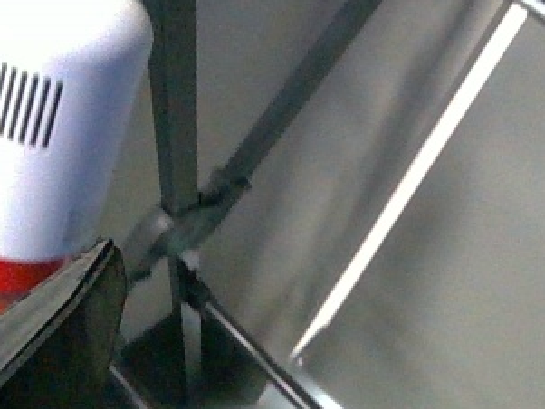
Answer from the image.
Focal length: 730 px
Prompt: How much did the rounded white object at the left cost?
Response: Can't tell from the photo

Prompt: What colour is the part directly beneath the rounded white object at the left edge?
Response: Red

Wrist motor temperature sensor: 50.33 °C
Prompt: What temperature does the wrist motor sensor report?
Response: The wrist motor sensor reports 50.33 °C.

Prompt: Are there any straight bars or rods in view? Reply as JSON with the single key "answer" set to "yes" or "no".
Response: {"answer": "yes"}

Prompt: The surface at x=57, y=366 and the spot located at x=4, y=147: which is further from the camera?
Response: The spot located at x=4, y=147.

